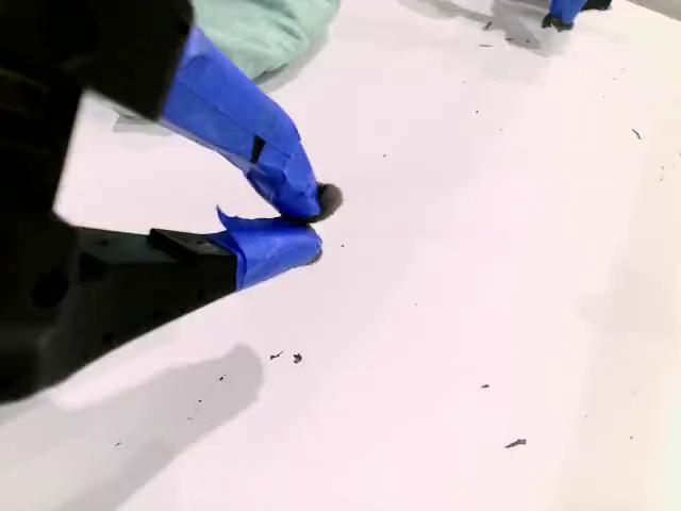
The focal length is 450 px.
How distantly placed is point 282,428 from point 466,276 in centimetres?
10.1

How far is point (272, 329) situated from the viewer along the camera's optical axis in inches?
6.55

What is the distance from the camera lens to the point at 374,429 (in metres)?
0.151

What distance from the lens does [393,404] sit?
0.157m

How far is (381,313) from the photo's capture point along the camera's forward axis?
0.179m

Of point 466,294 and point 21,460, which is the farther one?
point 466,294

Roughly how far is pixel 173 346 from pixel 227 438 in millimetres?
38

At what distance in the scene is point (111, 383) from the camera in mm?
145

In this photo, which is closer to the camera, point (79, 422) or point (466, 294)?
point (79, 422)

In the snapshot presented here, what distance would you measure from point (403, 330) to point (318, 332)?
3.3 cm

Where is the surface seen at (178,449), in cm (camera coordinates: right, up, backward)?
(-5.4, -6.6, -13.7)

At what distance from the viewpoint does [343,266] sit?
19.1 cm

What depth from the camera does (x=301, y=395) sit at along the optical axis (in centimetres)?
15.3

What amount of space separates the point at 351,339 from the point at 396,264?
4.4 centimetres

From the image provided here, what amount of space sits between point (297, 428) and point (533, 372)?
0.091 m

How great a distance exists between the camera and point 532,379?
173 mm

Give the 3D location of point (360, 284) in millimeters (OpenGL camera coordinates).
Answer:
(-2, -17, -186)

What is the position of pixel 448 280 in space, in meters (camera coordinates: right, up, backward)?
(0.036, -0.016, -0.196)

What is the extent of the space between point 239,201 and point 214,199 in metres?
0.011

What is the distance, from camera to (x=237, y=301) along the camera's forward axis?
17.1 centimetres
